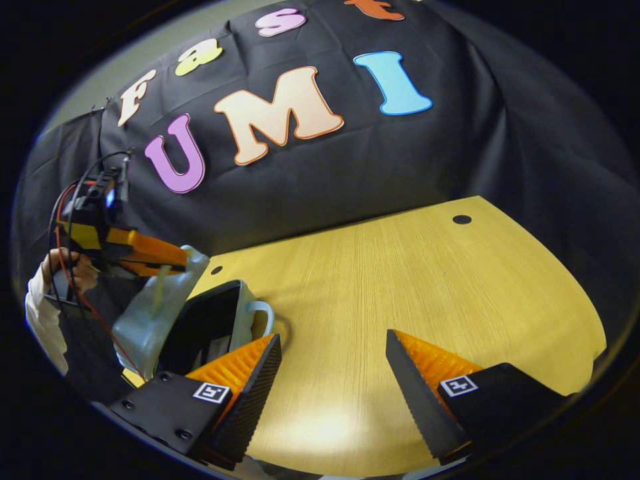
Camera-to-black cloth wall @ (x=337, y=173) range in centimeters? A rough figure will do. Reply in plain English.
Depth: 62cm.

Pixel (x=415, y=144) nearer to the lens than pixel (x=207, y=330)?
No

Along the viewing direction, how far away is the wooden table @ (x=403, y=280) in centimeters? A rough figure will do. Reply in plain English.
I'd say 41cm.

